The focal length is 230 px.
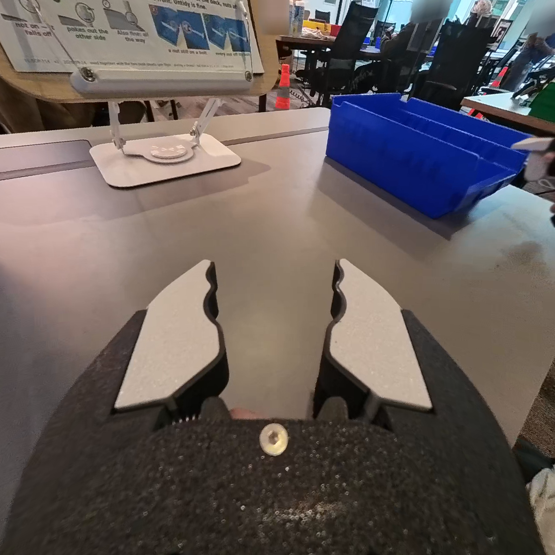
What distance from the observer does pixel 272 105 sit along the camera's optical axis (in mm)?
3316

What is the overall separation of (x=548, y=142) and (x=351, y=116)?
11.37 inches

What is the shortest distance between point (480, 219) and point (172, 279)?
0.486 m

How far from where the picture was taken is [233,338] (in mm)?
208

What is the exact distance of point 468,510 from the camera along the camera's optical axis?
1.58 inches

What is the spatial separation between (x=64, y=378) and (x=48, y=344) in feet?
0.121

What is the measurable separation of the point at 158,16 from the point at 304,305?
0.366 m

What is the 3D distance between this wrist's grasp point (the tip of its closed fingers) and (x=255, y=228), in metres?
0.183

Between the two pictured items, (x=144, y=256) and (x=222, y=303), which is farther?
(x=144, y=256)

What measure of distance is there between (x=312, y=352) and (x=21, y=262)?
304 millimetres

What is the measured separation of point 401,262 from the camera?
0.984 feet

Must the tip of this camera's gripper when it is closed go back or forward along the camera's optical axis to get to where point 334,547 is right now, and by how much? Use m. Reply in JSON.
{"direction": "back", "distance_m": 0.107}

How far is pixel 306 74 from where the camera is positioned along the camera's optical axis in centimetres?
261.7

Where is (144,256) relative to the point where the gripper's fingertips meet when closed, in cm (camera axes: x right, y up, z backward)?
(-14.7, 1.4, -11.8)

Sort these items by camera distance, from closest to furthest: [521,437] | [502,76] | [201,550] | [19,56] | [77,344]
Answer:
[201,550] < [77,344] < [19,56] < [521,437] < [502,76]

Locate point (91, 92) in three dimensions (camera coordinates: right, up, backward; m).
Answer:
(-0.195, 0.195, -0.244)

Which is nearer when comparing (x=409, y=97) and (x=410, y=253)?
(x=410, y=253)

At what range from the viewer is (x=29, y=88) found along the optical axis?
0.225 m

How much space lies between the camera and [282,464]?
4.5 centimetres

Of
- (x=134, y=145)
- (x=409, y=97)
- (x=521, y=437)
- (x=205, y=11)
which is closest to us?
(x=205, y=11)

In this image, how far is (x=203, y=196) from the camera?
354mm

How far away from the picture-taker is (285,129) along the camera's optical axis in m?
0.595

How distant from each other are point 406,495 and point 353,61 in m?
3.518

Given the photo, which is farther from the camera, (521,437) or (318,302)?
(521,437)

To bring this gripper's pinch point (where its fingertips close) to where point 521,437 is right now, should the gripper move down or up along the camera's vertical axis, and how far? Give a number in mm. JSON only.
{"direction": "down", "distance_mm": 230}

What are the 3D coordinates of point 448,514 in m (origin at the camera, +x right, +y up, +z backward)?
(0.029, -0.040, -0.040)

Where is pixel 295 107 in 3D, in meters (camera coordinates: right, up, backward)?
(0.242, 2.312, -3.175)
